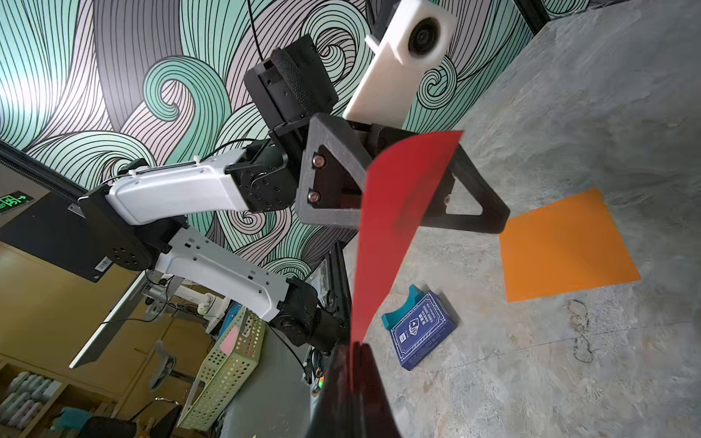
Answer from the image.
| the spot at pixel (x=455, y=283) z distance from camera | 0.392 m. |
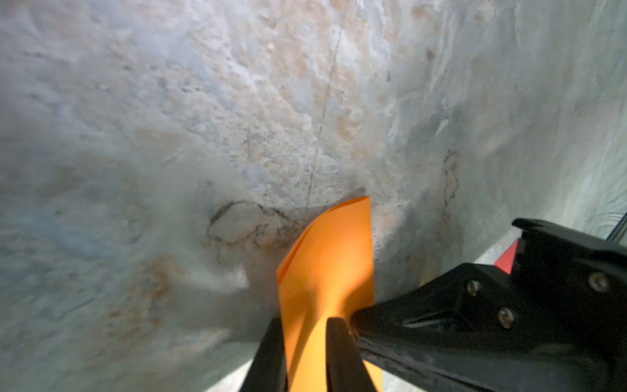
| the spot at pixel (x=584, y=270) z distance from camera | 0.099 m. |
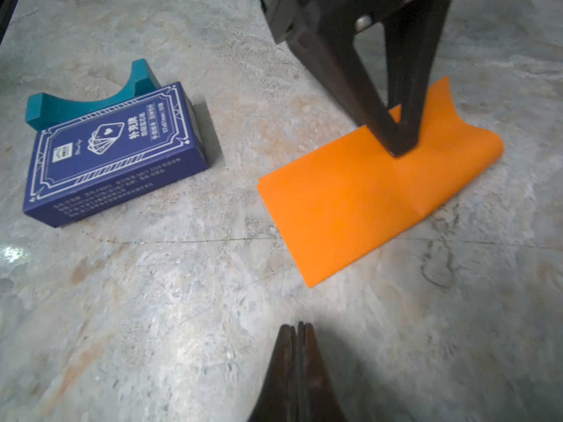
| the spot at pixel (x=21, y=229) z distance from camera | 0.148 m. |
